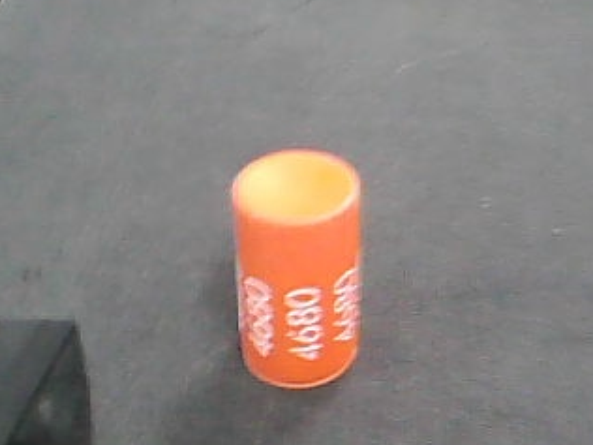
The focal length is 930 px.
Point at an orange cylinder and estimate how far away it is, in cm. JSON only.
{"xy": [295, 198], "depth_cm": 32.9}
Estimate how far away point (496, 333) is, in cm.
38.8
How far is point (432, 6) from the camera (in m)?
0.659
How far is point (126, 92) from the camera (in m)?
0.545
